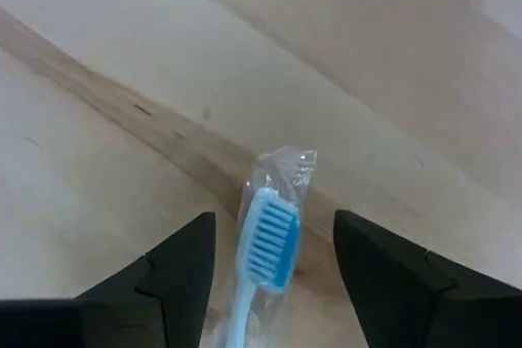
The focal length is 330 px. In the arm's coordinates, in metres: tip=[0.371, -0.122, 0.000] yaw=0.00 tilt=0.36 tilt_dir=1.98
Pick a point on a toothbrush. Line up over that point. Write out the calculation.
Toothbrush: pixel (266, 255)
Going straight down, the gripper lands at: (282, 228)
Error right in the picture ~ -0.005 m
Error up in the picture ~ -0.009 m
Picture right, in the arm's axes = (cos(yaw), sin(yaw)) = (cos(0.00), sin(0.00)) = (1.000, 0.000)
Picture up, in the arm's axes = (-sin(yaw), cos(yaw)) = (0.000, 1.000)
Move = error right * picture right + error up * picture up = -0.005 * (1.000, 0.000) + (-0.009) * (0.000, 1.000) = (-0.005, -0.009) m
Goal = tip + move = (0.371, -0.122) + (-0.005, -0.009) = (0.366, -0.131) m
Length of the move = sqrt((-0.005)**2 + (-0.009)**2) = 0.010 m
Lined up already (within 0.02 m)? 0.010 < 0.02, so yes
